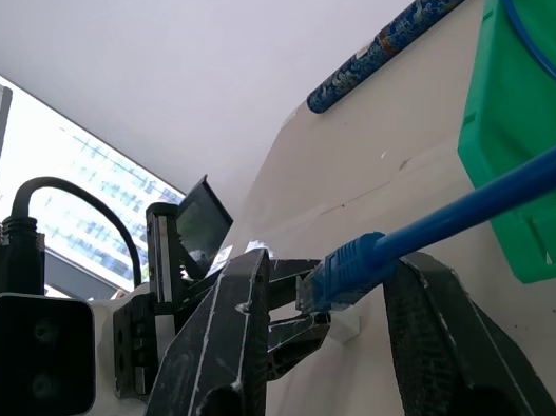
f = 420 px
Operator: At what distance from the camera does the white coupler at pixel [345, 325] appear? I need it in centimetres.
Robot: Approx. 27 centimetres
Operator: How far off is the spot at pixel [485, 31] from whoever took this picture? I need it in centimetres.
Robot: Approx. 20 centimetres
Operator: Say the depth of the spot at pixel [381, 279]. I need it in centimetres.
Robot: Approx. 8 centimetres
